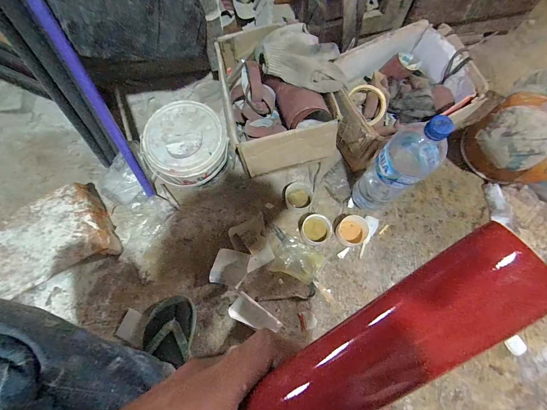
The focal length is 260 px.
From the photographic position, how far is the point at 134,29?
0.439 metres

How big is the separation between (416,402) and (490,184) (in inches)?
21.06

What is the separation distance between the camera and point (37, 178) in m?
0.686

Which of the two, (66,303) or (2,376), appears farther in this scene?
(66,303)

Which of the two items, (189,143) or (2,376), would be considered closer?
(2,376)

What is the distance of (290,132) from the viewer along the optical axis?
1.719 feet

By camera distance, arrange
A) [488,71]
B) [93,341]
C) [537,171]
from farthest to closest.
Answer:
[488,71], [537,171], [93,341]

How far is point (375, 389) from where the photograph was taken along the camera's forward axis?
0.353 ft

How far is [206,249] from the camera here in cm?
63.6

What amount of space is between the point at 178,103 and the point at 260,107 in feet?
0.636

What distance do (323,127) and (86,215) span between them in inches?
21.23

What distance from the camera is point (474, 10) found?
2.286ft

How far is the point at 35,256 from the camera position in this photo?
21.33 inches

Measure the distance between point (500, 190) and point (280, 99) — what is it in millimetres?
584

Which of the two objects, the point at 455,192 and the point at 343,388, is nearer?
the point at 343,388

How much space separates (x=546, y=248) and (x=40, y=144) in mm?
1320

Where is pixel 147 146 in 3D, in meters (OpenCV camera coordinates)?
(-0.270, -0.125, 0.560)

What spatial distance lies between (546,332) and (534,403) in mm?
148

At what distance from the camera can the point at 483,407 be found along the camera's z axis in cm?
53.2

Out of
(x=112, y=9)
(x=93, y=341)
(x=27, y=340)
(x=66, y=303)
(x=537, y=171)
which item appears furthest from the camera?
(x=66, y=303)

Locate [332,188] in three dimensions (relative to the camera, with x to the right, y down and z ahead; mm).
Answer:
(150, -42, 661)

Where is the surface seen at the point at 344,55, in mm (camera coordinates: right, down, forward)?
(156, -329, 574)

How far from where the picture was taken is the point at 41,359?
27.1 centimetres
